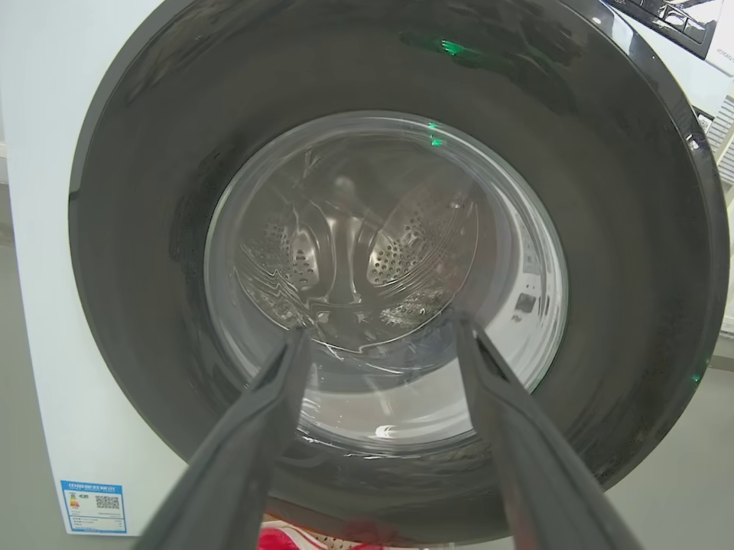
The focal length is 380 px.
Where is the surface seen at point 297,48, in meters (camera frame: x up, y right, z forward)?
(0.142, -0.043, 0.229)

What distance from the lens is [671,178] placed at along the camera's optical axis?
0.203 m

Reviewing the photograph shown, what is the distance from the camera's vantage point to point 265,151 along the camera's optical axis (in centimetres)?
28.5

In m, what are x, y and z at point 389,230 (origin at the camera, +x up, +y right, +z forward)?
(0.043, 0.022, 0.357)

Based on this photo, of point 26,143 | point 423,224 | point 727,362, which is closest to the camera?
point 26,143

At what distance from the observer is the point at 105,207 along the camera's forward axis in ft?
0.844

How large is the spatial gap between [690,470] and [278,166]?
47.01 inches

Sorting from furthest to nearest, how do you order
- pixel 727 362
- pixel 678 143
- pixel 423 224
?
pixel 727 362, pixel 423 224, pixel 678 143

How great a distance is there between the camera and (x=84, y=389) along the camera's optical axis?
35.8 cm

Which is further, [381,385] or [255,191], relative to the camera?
[381,385]

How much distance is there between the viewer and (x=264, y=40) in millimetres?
223

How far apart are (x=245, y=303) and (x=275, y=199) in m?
0.106

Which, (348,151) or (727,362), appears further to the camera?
(727,362)

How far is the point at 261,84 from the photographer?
0.795ft

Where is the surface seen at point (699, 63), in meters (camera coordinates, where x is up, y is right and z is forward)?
(0.191, 0.298, 0.296)

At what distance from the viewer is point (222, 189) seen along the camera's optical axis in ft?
0.958

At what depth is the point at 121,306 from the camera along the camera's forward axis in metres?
0.294

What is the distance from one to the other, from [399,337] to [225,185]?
0.781 feet

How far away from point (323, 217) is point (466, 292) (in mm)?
175

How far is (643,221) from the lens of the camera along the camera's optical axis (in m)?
0.226

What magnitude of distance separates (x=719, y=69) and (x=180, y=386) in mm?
567

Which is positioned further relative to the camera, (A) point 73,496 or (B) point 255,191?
(A) point 73,496

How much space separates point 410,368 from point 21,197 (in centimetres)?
37.2
